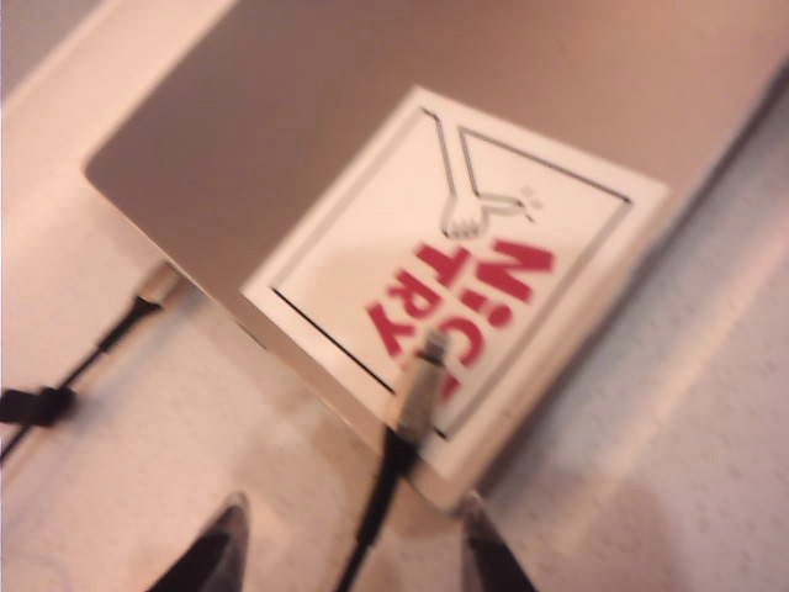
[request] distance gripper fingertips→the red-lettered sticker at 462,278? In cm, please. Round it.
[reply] approx. 7 centimeters
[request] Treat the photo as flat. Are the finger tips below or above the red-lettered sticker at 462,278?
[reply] below
